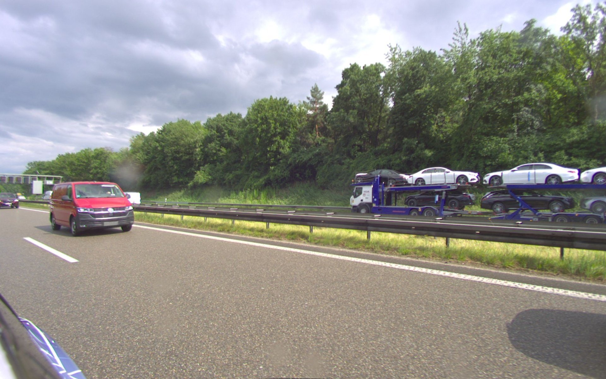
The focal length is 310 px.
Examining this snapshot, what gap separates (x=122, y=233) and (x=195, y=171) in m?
57.4

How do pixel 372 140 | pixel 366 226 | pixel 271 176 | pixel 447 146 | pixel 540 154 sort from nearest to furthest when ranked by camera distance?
pixel 366 226 < pixel 540 154 < pixel 447 146 < pixel 372 140 < pixel 271 176

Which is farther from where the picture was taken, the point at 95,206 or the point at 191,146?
the point at 191,146

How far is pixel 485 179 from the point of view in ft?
68.9

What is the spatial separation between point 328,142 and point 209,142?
27.5 m

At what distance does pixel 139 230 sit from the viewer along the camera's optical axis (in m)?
12.4

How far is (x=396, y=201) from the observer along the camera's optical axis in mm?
24660

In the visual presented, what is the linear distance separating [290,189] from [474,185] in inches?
1127

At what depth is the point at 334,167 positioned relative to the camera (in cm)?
4324

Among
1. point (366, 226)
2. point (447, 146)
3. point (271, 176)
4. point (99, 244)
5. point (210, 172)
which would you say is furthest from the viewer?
point (210, 172)

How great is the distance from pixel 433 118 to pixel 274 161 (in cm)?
2481

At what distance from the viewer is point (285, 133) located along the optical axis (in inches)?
2094

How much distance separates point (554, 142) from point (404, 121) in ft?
43.8

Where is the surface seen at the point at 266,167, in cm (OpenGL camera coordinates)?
(-537, 347, -5394)

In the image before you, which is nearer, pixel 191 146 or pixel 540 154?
pixel 540 154

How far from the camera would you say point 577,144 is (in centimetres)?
2596

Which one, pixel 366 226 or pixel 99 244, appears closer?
pixel 366 226

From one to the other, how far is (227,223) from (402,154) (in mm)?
26993

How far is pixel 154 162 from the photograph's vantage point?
77.5 metres

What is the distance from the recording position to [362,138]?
43822 mm

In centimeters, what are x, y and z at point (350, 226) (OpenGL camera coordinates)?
(139, -98, -834)

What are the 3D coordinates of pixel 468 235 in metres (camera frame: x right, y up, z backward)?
(3.50, -0.95, -6.48)

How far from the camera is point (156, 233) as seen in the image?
11.2m
